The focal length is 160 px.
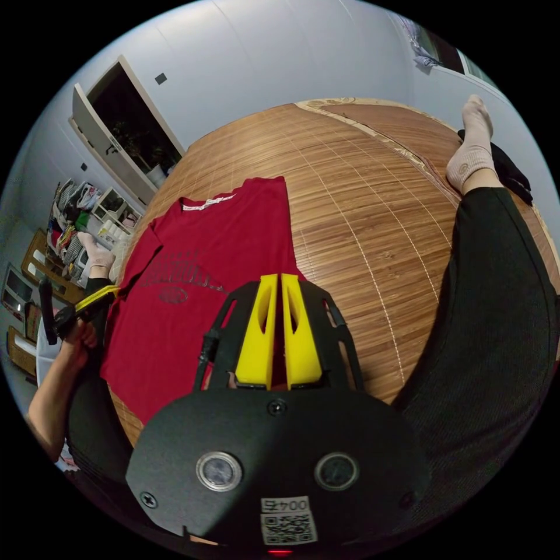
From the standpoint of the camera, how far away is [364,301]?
0.452ft

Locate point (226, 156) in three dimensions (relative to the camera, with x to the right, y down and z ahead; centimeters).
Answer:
(-16.3, -37.8, 38.0)

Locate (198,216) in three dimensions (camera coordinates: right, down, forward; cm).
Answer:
(-14.9, -12.1, 25.6)

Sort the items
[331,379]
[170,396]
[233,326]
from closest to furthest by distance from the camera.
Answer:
1. [331,379]
2. [233,326]
3. [170,396]

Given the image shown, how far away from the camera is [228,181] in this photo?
0.965ft

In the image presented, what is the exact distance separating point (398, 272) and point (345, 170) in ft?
0.617

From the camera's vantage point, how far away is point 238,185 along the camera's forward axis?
0.902 ft

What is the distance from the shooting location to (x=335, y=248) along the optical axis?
0.165 metres

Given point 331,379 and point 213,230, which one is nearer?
point 331,379

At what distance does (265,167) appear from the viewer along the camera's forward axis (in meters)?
0.280

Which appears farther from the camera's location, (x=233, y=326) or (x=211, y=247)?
(x=211, y=247)

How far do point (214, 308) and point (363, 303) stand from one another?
0.502 feet

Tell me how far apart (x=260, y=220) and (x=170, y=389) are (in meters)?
0.243

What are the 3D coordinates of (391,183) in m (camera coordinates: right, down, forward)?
(0.162, -0.148, 0.180)

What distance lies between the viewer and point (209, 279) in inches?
7.40

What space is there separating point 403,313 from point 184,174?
2.267 feet

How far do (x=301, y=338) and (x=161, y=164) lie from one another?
3.274 m

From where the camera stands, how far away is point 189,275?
20.2cm

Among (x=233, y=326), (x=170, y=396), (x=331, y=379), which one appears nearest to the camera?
(x=331, y=379)

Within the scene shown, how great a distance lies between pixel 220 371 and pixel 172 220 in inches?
13.51

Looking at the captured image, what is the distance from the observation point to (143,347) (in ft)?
0.575

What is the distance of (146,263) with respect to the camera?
245mm
